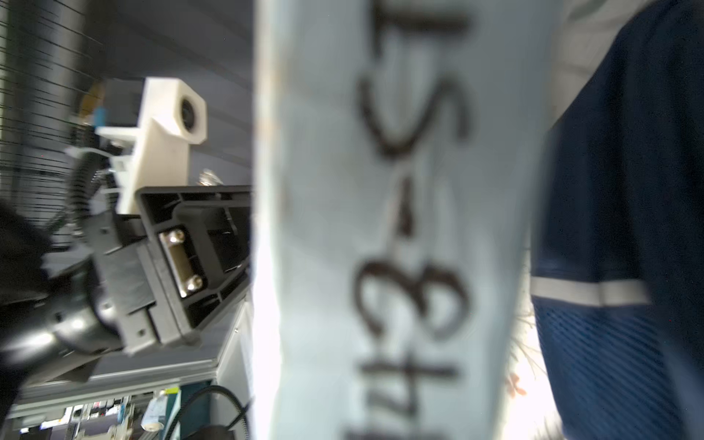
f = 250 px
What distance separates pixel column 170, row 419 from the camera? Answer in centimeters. ~60.1 centimeters
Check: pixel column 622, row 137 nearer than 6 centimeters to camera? No
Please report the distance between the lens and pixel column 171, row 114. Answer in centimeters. ~15.0 centimeters
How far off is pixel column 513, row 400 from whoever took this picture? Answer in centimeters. ~16.7 centimeters
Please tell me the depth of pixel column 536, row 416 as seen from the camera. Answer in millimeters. ~156 millimeters
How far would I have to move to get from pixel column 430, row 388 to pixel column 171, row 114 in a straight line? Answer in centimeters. ~18.5 centimeters
